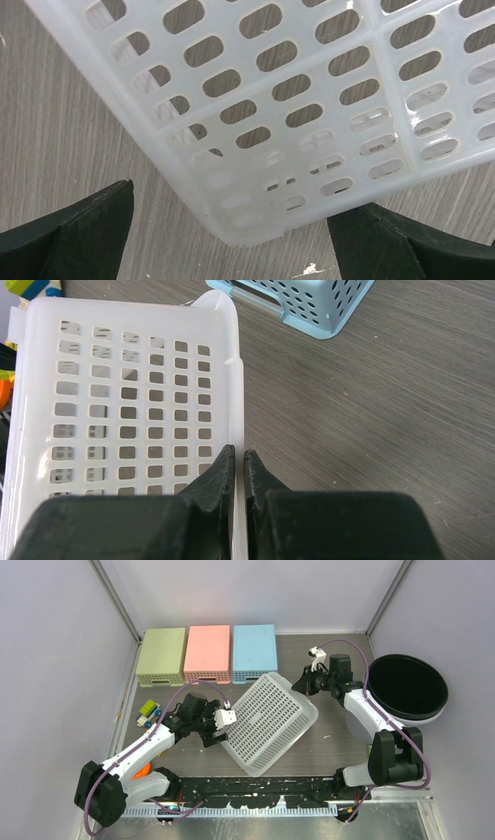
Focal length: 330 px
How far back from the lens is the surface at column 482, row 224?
20.7 cm
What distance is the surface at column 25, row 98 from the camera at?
24.5 cm
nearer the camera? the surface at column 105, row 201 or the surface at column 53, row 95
the surface at column 105, row 201
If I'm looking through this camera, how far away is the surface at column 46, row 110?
24.3 cm
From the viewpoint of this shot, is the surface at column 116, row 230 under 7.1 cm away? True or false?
false
